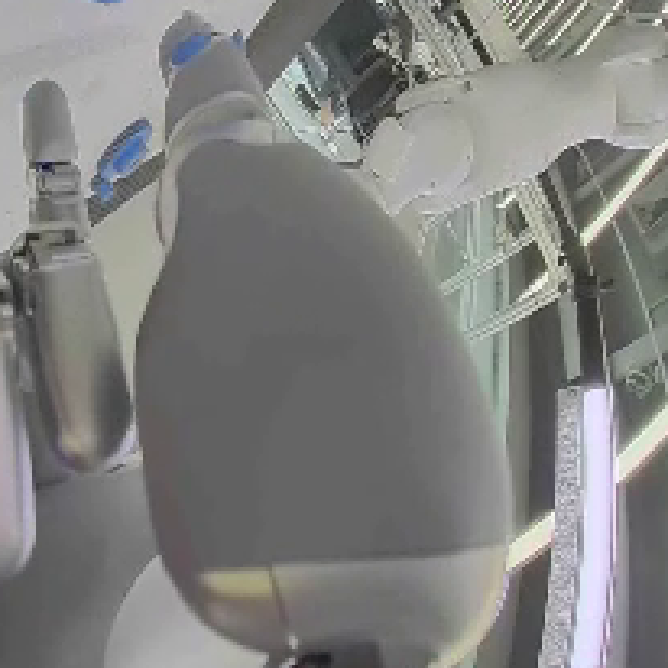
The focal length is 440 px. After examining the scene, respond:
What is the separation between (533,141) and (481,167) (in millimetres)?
69

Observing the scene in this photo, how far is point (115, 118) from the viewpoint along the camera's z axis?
0.284 m

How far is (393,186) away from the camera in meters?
0.455

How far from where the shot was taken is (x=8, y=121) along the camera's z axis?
16.3 centimetres

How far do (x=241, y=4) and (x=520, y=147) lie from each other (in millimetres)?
334

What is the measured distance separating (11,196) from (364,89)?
71.15 inches

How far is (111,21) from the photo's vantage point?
17.4 cm

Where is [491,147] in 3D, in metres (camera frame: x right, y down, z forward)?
(0.182, -0.151, 0.471)

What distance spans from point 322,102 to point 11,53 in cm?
198.5

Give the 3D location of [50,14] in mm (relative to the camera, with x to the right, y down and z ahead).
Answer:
(-113, -107, 132)

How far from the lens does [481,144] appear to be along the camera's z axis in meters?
0.469

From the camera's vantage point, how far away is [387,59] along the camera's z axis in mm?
1763

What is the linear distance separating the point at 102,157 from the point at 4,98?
0.184 m

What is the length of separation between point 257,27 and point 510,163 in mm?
309

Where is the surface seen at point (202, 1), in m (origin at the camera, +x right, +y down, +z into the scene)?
(-0.076, -0.173, 0.240)

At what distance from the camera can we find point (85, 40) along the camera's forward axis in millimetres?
169

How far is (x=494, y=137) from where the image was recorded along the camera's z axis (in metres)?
0.467

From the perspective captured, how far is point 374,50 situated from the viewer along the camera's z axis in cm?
175.8
